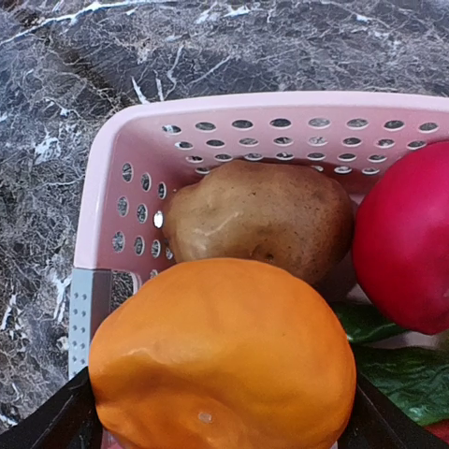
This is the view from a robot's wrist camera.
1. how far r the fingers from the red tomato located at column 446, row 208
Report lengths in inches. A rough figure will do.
4
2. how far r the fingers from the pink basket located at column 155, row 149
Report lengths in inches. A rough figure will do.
4
